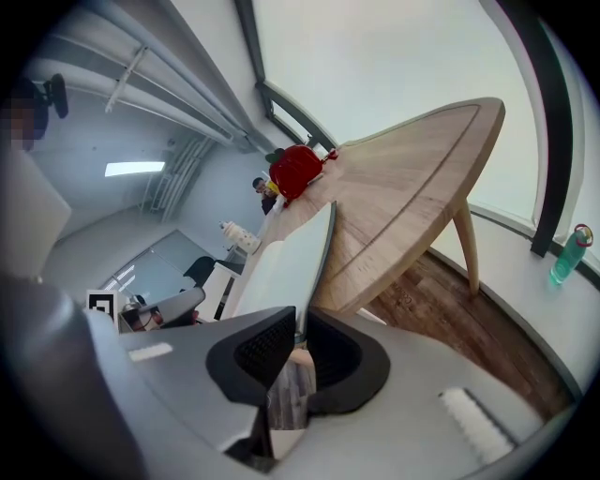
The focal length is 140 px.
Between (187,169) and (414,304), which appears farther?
(187,169)

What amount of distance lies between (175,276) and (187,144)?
291.5 centimetres

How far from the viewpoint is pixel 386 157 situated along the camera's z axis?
0.204 meters

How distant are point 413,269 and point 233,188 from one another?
370.8cm

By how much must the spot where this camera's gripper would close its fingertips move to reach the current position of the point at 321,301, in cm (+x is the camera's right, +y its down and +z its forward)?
(2.6, 1.0, 2.4)

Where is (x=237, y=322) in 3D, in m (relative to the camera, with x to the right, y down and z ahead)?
(-0.038, 0.051, 0.072)

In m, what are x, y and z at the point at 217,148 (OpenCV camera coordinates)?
(-2.067, -2.150, 2.790)

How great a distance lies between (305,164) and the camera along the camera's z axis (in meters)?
0.519

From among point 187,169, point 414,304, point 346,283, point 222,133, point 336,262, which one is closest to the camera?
point 346,283

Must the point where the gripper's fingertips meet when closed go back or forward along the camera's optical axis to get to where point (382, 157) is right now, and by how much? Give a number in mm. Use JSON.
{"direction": "forward", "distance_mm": 108}

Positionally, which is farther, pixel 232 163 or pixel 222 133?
pixel 232 163

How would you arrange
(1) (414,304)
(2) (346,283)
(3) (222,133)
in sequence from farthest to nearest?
(3) (222,133)
(1) (414,304)
(2) (346,283)

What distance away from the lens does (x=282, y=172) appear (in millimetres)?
512

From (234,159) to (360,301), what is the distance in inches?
150.54

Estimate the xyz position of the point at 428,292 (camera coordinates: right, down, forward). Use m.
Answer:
(0.644, 0.285, 0.544)

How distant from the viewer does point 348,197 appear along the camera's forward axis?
22.8cm

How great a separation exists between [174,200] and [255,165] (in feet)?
7.496

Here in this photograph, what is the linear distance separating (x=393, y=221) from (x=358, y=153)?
32.0 cm

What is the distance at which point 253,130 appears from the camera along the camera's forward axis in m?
2.307

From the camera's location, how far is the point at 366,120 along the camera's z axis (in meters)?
0.733

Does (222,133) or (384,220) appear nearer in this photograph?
(384,220)

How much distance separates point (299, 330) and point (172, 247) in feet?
13.715

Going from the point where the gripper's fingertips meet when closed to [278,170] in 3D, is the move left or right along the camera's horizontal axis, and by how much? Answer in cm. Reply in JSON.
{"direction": "left", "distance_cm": 8.2}

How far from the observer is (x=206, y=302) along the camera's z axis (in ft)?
1.608

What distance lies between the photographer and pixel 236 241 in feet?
1.851

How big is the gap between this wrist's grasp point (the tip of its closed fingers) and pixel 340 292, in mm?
44

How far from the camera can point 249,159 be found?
9.891 feet
